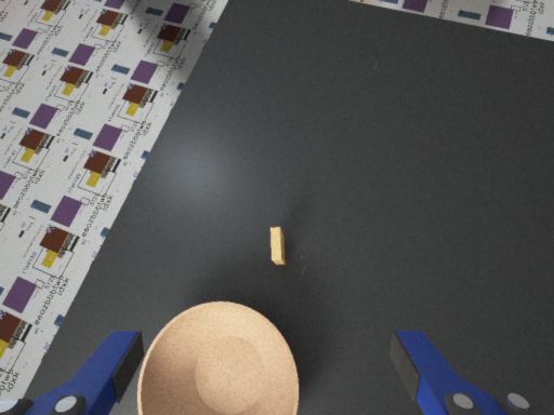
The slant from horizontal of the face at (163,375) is 55 degrees.
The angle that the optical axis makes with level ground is 73 degrees.
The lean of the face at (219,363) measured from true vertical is 90 degrees.
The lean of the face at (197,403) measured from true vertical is 52 degrees.
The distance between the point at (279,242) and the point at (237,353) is 15.6 cm.
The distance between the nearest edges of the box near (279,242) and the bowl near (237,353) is 6.0 cm.
